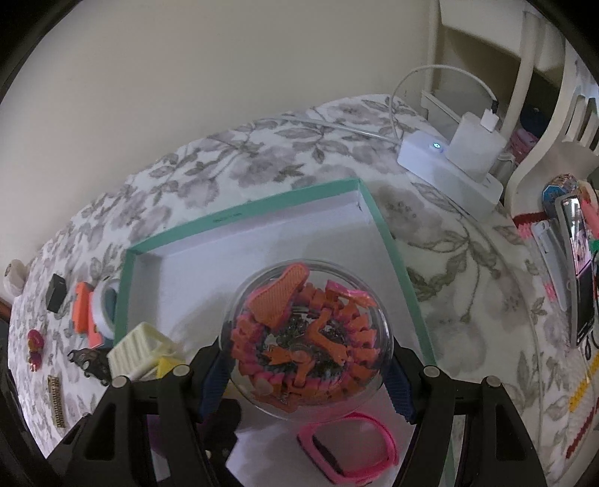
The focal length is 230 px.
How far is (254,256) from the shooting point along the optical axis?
188mm

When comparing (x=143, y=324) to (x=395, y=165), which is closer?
(x=143, y=324)

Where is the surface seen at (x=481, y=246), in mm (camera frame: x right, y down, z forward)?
(164, -16, 165)

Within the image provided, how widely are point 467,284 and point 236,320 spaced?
17.4 centimetres

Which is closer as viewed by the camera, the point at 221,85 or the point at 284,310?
the point at 284,310

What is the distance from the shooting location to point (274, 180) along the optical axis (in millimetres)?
229

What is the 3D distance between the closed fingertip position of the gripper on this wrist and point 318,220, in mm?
99

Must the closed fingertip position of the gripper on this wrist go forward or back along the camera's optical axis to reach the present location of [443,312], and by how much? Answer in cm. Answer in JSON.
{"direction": "forward", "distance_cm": 1.9}

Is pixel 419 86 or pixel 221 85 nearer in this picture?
pixel 221 85

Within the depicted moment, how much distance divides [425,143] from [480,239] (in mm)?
111

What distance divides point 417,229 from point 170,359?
0.215 metres

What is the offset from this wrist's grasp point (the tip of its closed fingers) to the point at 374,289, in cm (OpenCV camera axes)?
(5.0, -1.8, 3.3)

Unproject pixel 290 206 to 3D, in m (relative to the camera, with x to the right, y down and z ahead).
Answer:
(-0.011, -0.048, 0.188)

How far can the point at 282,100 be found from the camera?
30.3cm

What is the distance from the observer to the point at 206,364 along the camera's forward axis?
0.262 ft

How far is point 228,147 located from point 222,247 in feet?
0.554

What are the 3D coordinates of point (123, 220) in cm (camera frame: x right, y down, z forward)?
(-25.8, -6.2, 25.0)

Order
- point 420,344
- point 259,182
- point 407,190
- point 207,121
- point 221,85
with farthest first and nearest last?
point 207,121, point 221,85, point 259,182, point 407,190, point 420,344

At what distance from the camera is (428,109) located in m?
0.330

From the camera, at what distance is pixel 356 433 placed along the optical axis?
118 mm

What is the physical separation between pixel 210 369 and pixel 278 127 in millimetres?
308

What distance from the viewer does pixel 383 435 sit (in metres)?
0.106

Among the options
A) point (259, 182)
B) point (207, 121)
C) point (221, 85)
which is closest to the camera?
point (259, 182)

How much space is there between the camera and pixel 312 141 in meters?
0.253

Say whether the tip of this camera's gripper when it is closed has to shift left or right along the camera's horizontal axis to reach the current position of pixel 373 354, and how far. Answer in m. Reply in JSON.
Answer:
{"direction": "right", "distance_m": 0.028}

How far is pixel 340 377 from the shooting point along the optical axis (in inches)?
3.35

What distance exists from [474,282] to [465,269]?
0.014 metres
